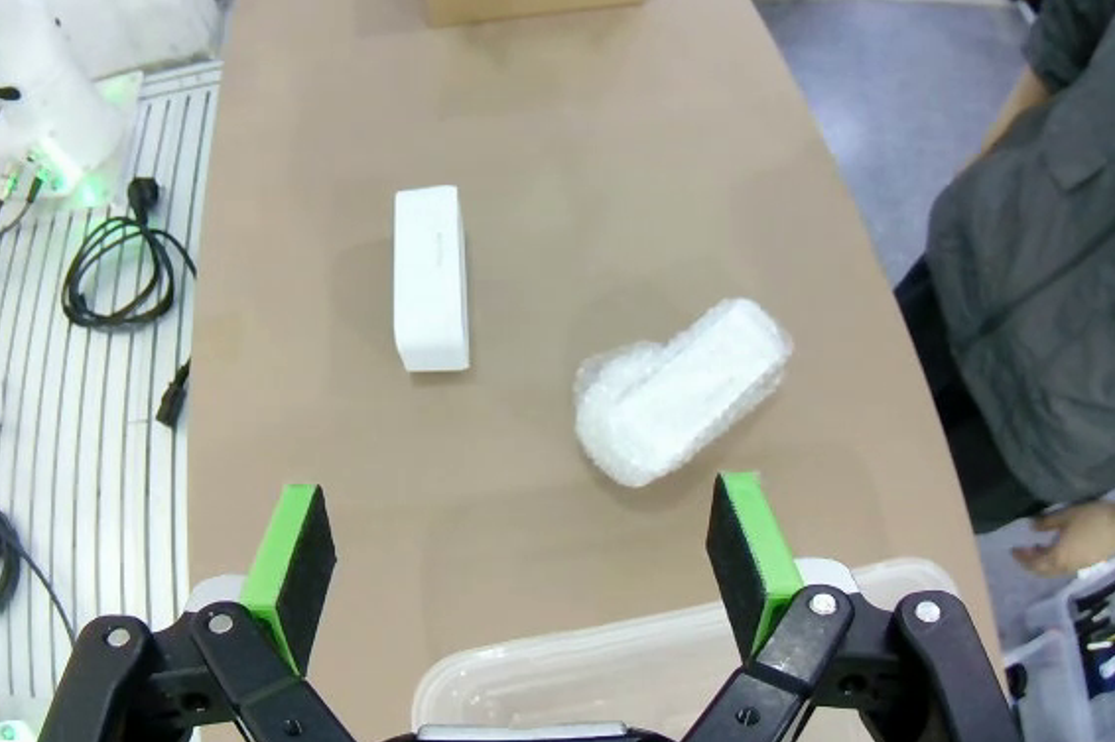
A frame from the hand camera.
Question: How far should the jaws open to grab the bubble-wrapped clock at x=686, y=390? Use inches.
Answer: 2.8 inches

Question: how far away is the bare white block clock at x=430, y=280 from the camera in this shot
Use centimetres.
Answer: 50.2 centimetres

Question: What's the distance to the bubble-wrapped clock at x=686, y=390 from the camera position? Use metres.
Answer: 0.443 metres

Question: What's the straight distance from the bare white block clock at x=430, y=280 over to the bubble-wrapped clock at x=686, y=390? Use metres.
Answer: 0.191 metres

